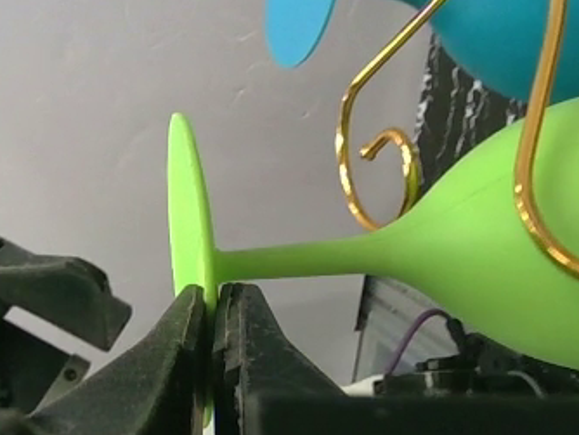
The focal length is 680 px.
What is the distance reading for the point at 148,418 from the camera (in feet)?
0.236

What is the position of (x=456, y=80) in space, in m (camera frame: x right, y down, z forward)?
(0.176, -0.145, 0.732)

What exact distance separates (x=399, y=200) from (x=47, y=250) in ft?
1.363

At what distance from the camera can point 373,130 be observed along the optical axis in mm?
814

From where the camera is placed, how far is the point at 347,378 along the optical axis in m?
0.901

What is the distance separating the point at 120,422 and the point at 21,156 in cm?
66.7

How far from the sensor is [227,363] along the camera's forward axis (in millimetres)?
103

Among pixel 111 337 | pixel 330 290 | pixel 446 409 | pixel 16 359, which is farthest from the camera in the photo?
pixel 330 290

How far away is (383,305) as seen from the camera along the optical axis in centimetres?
84.1

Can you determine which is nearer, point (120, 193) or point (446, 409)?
point (446, 409)

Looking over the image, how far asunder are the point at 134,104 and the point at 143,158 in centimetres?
5.8

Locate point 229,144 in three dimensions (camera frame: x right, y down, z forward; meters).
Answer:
(-0.067, -0.081, 0.759)

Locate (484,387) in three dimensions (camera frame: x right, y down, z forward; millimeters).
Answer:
(155, 135, 551)

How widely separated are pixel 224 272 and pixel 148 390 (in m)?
0.075

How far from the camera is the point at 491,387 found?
581 millimetres

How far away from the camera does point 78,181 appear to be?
0.710 meters

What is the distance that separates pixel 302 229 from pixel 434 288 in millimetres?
638

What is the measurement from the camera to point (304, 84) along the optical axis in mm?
773

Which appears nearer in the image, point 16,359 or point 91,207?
point 16,359

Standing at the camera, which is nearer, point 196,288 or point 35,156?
point 196,288

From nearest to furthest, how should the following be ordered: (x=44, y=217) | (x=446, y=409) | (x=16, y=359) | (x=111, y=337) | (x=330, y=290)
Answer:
(x=446, y=409) → (x=111, y=337) → (x=16, y=359) → (x=44, y=217) → (x=330, y=290)

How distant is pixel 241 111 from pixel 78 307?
1.697 ft

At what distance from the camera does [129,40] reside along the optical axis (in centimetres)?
69.3
